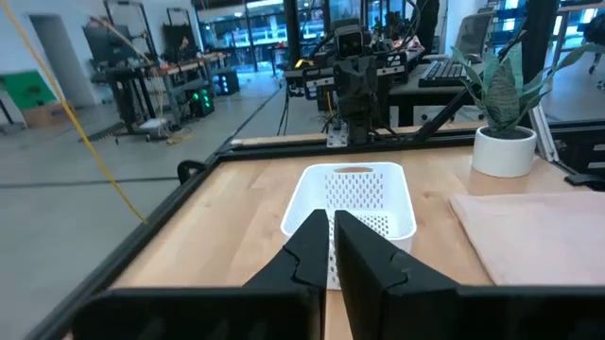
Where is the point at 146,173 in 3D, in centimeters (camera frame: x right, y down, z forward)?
(-157.8, 0.4, 303.9)

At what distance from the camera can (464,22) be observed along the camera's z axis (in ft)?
10.06

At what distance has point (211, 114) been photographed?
16.229 ft

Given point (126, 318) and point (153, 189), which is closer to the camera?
point (126, 318)

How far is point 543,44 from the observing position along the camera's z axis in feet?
1.95

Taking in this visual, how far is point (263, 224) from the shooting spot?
1.706ft

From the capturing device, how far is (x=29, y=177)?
10.882ft

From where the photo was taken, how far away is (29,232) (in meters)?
2.23

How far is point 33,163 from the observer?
12.181ft

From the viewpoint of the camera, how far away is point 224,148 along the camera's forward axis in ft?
2.79

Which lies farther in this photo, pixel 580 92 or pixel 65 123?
pixel 65 123

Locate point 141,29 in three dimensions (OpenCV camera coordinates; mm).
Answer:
(-2123, -1857, 3928)

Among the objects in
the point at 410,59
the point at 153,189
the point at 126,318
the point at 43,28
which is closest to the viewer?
the point at 126,318

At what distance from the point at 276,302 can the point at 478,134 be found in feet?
2.13

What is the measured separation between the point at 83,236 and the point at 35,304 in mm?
615

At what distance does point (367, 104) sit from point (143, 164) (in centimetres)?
319.4

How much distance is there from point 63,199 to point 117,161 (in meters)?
0.85

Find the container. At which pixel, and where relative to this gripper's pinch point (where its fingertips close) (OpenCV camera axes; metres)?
(352, 193), offset (0.066, 0.014, 0.389)
